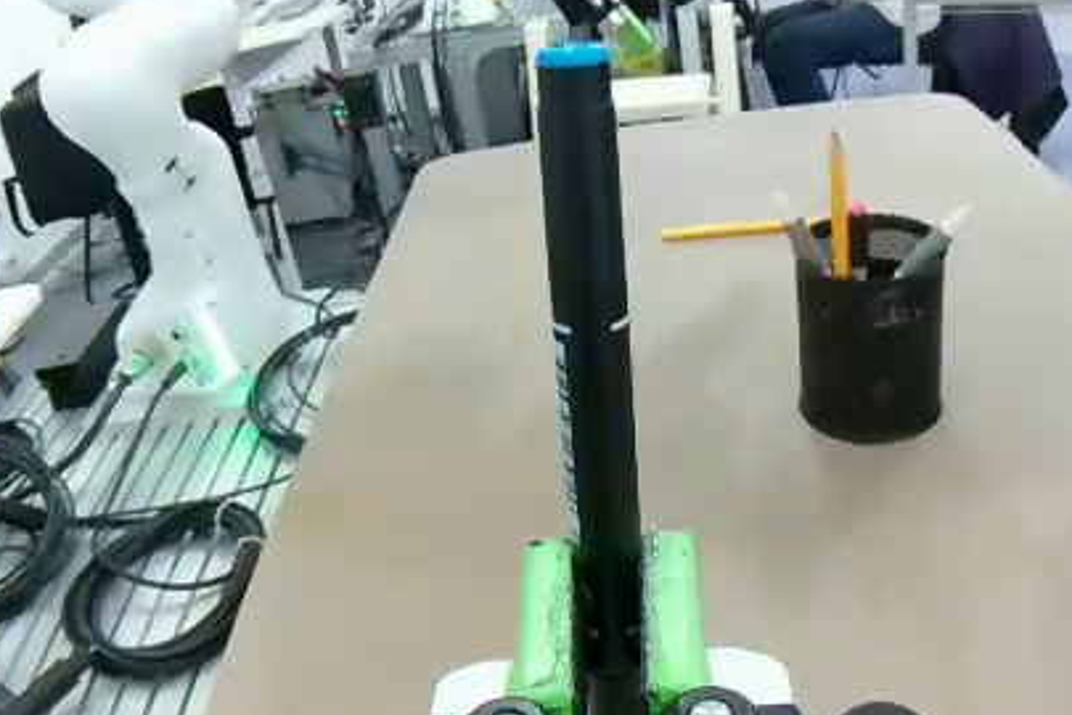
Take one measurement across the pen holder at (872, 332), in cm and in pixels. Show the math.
Real size ≈ 12.2 cm
Opposite edges: (867, 218), (875, 441)
Apparent size = √((875 − 867)² + (441 − 218)²) = 223 px
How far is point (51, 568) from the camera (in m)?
0.70
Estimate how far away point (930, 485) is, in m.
0.46
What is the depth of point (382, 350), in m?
0.66
